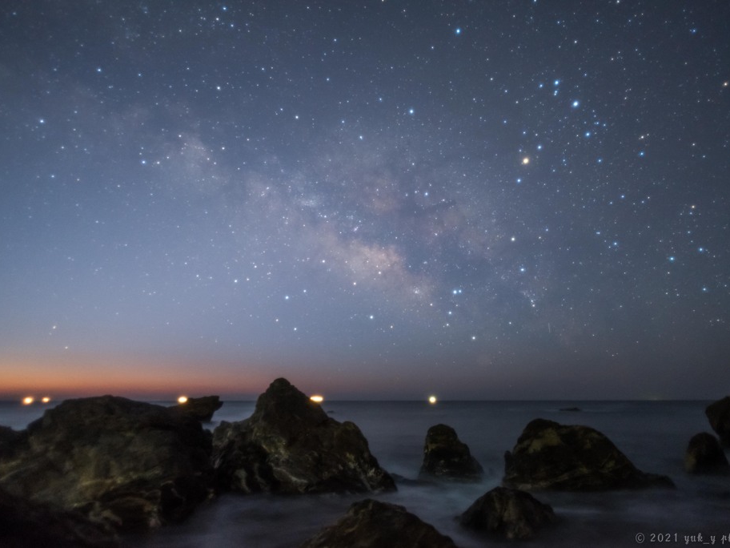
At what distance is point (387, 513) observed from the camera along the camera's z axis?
606 cm

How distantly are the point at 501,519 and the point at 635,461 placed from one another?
1682 centimetres

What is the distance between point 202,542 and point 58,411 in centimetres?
476

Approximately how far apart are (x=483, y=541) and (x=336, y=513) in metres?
3.28

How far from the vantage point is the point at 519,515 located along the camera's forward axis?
7.71 meters

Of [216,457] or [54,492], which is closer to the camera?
[54,492]

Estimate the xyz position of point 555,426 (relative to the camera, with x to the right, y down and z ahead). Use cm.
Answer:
(584, 471, 1275)

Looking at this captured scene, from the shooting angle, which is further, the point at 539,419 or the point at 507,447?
the point at 507,447

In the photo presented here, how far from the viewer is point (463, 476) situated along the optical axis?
46.1 feet

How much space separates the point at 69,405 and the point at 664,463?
73.7 feet

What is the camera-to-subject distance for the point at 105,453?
8.76 m

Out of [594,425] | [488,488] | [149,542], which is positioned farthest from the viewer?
[594,425]

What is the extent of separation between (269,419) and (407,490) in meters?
4.41

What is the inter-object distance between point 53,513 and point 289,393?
9.13 metres

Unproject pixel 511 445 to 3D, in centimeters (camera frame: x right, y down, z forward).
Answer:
(918, 1077, 2615)

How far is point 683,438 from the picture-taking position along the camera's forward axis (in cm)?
2932

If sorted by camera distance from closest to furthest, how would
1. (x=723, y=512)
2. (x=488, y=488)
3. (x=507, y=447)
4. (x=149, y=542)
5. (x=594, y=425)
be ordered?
1. (x=149, y=542)
2. (x=723, y=512)
3. (x=488, y=488)
4. (x=507, y=447)
5. (x=594, y=425)

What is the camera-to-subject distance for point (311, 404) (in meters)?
12.3

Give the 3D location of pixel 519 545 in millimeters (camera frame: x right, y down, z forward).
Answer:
(2689, 4704, 7212)

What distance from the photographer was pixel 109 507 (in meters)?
7.80

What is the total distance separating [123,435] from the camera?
9.29m

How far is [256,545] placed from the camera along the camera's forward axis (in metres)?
7.77

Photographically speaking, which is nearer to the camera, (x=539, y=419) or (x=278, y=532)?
(x=278, y=532)
